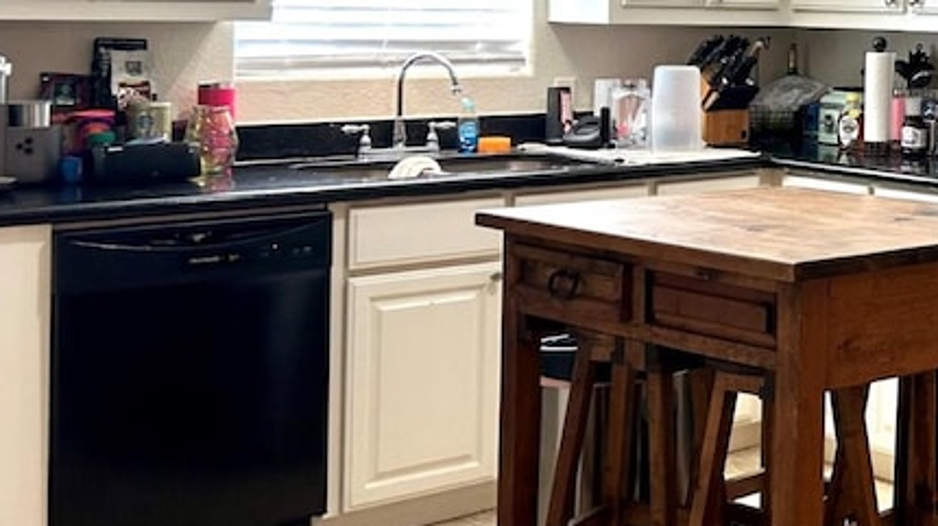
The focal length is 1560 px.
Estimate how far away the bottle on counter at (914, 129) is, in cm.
485.5
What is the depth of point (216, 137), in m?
4.09
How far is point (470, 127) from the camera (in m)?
4.68
